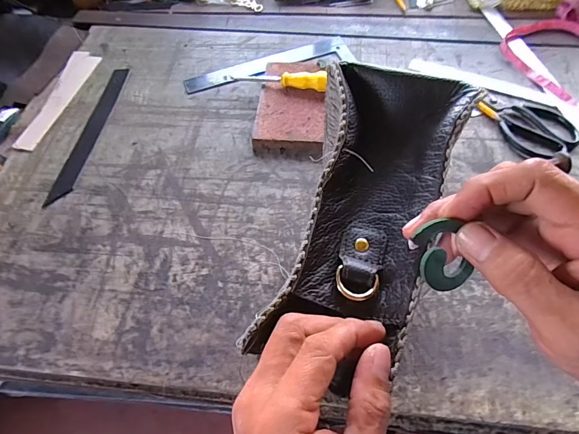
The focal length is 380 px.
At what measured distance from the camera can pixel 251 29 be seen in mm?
762

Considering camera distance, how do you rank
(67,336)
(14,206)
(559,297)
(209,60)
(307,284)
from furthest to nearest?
(209,60), (14,206), (67,336), (307,284), (559,297)

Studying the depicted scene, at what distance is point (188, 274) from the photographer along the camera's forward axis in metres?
0.486

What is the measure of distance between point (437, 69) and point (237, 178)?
41.0cm

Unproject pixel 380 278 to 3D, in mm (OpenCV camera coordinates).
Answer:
(55, 37, 225)

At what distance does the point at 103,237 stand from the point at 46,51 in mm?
502

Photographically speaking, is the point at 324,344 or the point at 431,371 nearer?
the point at 324,344

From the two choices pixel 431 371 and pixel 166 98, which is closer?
pixel 431 371

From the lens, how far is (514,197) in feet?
0.555

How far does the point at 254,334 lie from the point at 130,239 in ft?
1.228

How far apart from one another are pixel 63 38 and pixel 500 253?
92.3 cm

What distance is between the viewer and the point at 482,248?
0.572 ft

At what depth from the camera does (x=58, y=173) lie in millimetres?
589

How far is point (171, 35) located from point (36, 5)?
1.224 ft

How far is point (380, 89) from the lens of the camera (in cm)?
25.7

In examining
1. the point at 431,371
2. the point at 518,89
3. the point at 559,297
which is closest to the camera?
the point at 559,297

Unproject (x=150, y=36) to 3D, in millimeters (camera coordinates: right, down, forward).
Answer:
(-286, -373, 778)

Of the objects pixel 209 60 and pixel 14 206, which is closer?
pixel 14 206

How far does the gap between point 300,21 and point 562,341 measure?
2.494 feet

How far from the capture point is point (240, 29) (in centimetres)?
76.6

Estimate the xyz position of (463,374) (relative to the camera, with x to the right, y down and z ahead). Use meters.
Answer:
(0.187, 0.170, 0.405)

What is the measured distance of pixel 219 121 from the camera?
631 mm

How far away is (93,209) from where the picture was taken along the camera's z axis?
1.806 ft
